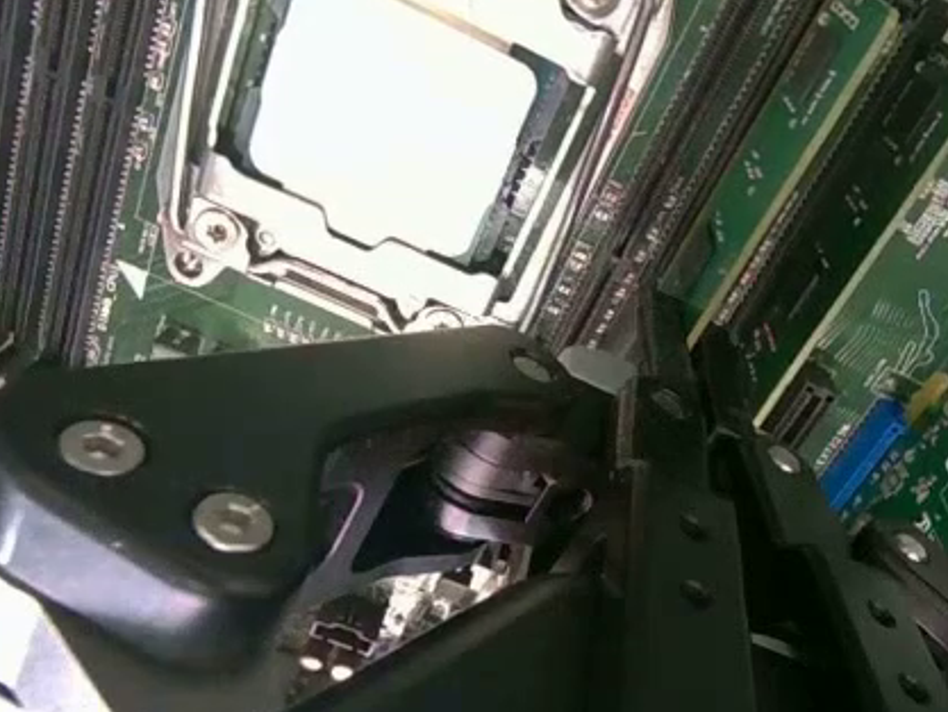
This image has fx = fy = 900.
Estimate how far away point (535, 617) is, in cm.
8.4
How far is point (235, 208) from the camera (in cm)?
16.8
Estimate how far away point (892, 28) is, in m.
0.14
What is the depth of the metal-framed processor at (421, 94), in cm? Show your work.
Actual size ~ 7.8 cm
Endpoints: (184, 59), (625, 124)
Apparent size = sqrt((625 - 184)**2 + (124 - 59)**2) = 446 px
Distance = focal length * actual size / apparent size = 900 * 7.8 / 446 = 15.7 cm
